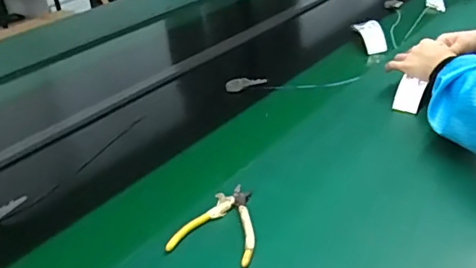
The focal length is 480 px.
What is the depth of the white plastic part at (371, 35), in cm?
115.9
